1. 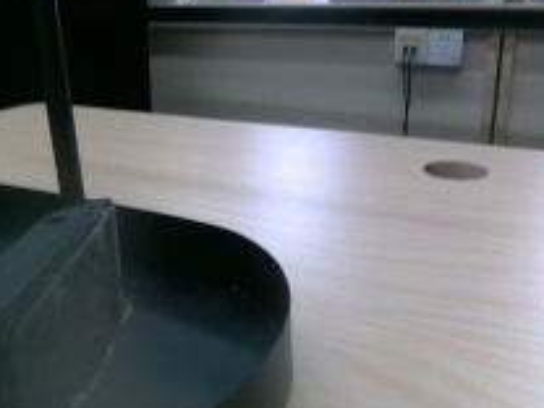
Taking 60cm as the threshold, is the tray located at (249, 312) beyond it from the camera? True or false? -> false
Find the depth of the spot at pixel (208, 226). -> 26.4cm
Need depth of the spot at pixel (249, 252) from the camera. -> 24.8cm
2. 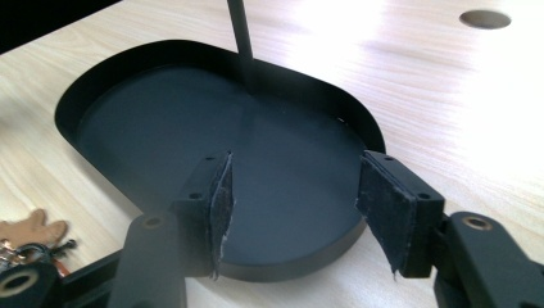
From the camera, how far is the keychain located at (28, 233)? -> 19.2cm
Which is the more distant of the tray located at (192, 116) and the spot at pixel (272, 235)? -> the tray located at (192, 116)
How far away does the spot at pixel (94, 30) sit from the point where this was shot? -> 42.3cm
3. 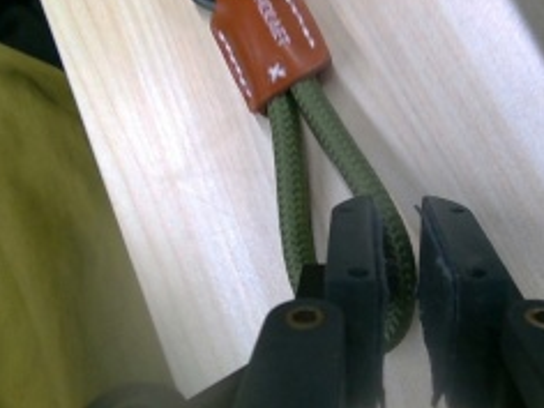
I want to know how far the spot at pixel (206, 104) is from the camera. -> 14.6cm
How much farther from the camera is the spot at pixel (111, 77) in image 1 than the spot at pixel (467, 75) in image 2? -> 111.7cm
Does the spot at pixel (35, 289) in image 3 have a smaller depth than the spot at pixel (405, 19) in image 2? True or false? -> true
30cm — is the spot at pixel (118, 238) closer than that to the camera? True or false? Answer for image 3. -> true
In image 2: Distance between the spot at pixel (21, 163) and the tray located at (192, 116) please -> 15.5cm
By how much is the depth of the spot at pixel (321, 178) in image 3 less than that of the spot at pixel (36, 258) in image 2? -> 4.6cm
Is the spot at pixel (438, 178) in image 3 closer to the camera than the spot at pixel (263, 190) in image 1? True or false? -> true
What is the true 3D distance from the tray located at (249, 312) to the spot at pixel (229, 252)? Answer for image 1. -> 2.9cm
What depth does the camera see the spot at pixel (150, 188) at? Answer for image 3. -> 15.2cm
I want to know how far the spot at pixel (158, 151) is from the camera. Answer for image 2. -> 23.3cm
